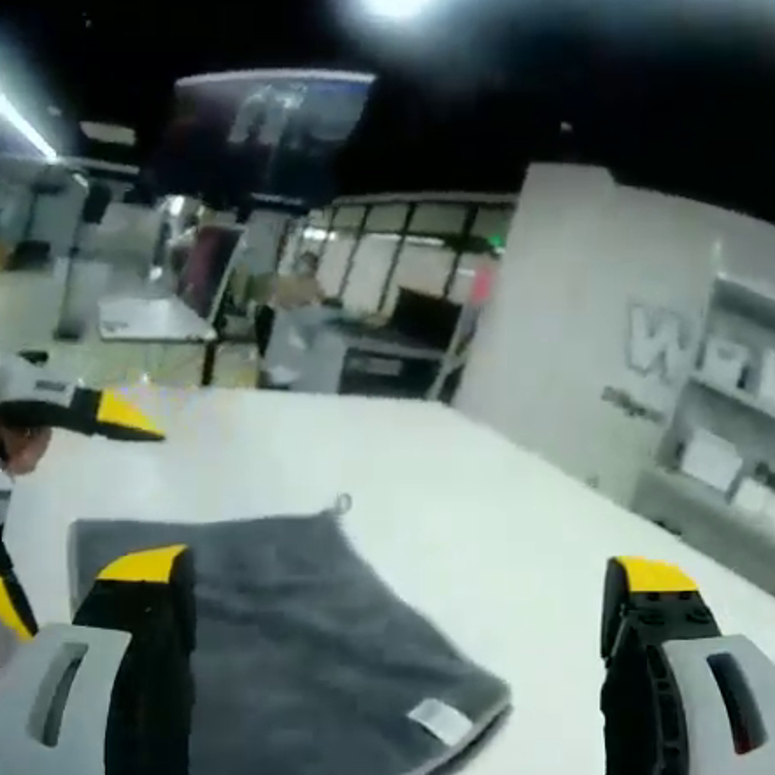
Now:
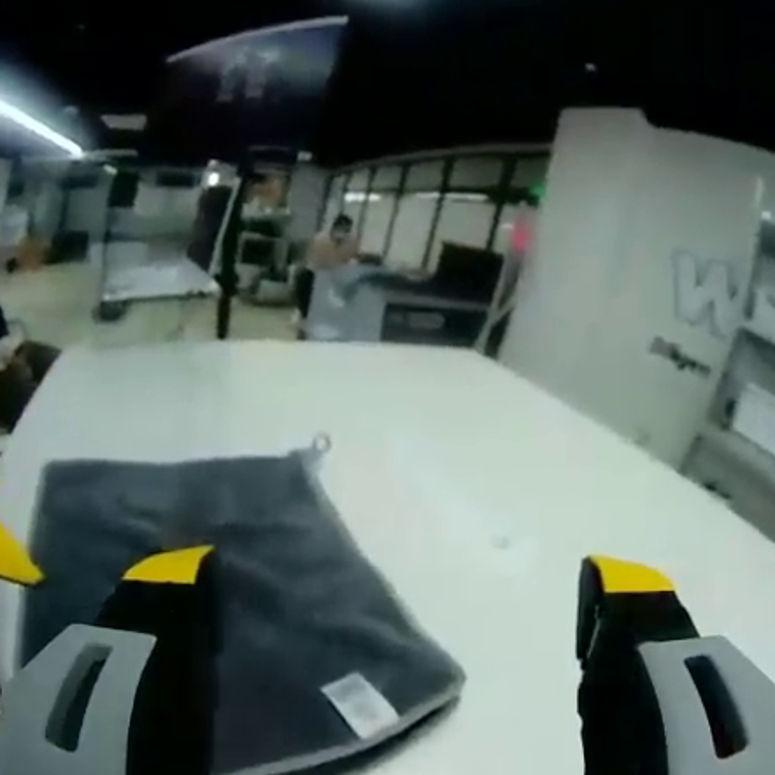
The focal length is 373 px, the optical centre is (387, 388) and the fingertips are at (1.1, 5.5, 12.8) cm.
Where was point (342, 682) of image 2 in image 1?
[422, 706]
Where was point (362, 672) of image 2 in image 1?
[434, 696]
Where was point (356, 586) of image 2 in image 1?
[406, 626]
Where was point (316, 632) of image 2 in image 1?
[387, 668]
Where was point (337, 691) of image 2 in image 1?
[421, 714]
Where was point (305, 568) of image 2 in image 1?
[360, 615]
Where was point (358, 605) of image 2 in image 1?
[413, 642]
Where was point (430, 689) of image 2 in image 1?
[490, 700]
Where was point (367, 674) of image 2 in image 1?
[439, 696]
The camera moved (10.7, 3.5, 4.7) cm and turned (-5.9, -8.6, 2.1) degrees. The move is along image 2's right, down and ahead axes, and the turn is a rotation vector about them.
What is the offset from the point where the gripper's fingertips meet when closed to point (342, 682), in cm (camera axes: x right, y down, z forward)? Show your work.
Match in image 1: (422, 706)
Lens distortion: too large to triangulate
Depth ~ 20.1 cm
Right of the camera ~ -3.1 cm
Down from the camera ~ 20.8 cm
From the fingertips = (right, down, depth) - fingertips = (-3.1, 20.8, 20.1) - (1.1, 5.5, 12.8) = (-4.2, 15.3, 7.3) cm
Between the fingers? no
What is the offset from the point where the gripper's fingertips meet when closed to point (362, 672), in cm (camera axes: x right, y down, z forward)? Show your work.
Match in image 1: (434, 696)
Lens distortion: too large to triangulate
Depth ~ 21.2 cm
Right of the camera ~ -1.8 cm
Down from the camera ~ 20.5 cm
From the fingertips = (right, down, depth) - fingertips = (-1.8, 20.5, 21.2) - (1.1, 5.5, 12.8) = (-2.9, 15.0, 8.4) cm
Between the fingers? no
